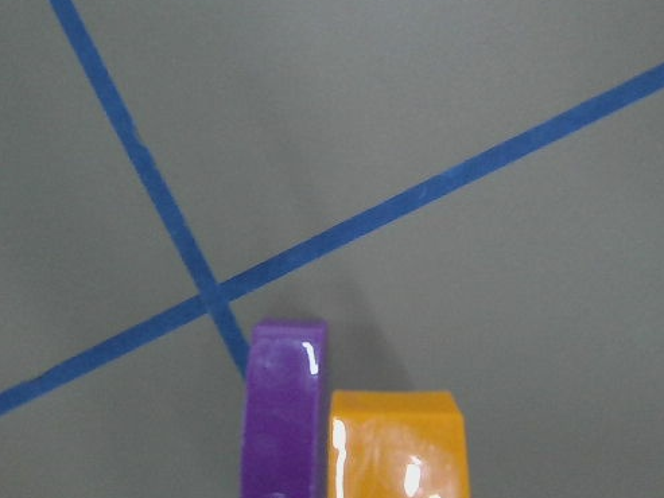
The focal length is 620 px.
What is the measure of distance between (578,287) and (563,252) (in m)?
0.02

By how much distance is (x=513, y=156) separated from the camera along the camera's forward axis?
277 millimetres

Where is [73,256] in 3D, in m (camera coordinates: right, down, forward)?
(-0.124, 0.003, 0.303)

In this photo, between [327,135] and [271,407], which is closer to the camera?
[271,407]

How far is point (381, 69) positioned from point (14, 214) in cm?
19.0

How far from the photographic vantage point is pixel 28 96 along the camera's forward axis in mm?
301

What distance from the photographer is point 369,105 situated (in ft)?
0.93

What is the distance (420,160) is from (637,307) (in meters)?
0.12

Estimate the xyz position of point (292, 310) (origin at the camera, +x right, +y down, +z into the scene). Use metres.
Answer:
(-0.018, 0.029, 0.292)

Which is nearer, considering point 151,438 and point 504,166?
point 504,166

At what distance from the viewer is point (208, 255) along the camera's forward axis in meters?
0.30

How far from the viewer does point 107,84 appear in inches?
11.68

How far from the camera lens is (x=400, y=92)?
28.1 cm

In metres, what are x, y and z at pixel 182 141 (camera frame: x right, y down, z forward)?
(-0.071, -0.051, 0.294)

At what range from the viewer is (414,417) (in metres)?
0.15

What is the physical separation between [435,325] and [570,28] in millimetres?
146

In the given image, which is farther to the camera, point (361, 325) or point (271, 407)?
point (361, 325)

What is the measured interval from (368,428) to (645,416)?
0.19 m

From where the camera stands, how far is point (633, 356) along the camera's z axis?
0.903ft

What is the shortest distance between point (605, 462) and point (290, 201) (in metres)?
0.18

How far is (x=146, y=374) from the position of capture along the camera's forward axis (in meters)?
0.30
